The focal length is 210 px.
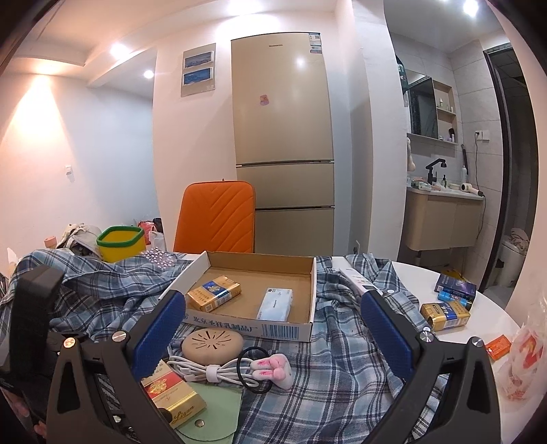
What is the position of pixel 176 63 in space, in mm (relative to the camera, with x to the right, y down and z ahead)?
(-899, -1541, 1319)

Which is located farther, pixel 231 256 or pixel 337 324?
pixel 231 256

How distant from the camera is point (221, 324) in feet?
0.909

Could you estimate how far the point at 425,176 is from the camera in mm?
1436

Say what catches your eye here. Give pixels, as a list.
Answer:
- bench (496, 318)

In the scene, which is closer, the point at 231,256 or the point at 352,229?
the point at 231,256

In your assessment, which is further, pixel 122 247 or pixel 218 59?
pixel 218 59

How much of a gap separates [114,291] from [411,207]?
60.59 inches

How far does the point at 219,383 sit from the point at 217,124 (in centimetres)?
171.9

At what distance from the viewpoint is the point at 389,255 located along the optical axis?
1250mm

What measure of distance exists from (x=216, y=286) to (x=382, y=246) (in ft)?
3.904

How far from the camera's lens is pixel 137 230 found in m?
0.506

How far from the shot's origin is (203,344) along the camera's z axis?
232mm

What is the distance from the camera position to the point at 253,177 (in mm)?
1106

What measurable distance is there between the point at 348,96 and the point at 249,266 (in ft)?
5.133

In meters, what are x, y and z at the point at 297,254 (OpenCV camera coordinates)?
(0.141, 0.142, 1.223)

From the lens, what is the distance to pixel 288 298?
31.0 centimetres

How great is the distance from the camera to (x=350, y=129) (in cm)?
141.8
